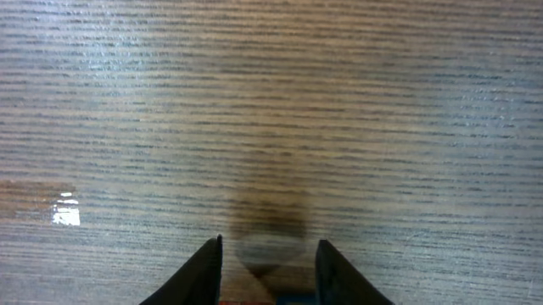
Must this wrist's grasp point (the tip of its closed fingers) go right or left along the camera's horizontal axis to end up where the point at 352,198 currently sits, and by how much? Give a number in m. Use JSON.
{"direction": "right", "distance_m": 0.030}

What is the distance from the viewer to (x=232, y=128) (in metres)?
0.09

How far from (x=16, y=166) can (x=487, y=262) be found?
0.591 ft

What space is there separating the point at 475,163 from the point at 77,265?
6.19 inches

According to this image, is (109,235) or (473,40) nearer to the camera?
(473,40)

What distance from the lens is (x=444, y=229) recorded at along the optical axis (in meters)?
0.10

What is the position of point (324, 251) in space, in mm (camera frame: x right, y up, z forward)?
(17, -30, 82)

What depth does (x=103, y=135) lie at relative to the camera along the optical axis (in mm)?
95

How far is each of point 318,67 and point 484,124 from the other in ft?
0.19

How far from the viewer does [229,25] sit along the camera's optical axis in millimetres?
82

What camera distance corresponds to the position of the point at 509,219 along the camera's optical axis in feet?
0.32

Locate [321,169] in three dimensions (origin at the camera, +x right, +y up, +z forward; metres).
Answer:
(0.018, -0.006, 0.095)

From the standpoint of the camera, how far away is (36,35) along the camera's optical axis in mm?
85

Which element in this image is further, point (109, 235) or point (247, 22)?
point (109, 235)

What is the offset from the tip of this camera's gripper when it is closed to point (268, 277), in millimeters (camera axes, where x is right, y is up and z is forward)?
(0, -16, 16)

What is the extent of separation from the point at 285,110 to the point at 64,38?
73 millimetres

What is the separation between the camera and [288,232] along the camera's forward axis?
0.10 meters

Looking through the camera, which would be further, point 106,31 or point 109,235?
point 109,235

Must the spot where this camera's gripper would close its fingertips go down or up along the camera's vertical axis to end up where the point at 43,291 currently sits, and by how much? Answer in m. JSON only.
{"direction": "down", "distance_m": 0.026}

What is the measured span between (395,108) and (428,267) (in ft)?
0.21

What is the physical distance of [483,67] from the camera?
83mm

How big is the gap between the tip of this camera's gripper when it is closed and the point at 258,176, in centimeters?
2.6

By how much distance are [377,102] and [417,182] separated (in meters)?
0.03

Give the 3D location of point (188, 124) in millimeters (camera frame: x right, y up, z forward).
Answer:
(-27, 9, 92)

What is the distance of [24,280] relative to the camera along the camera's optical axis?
117mm
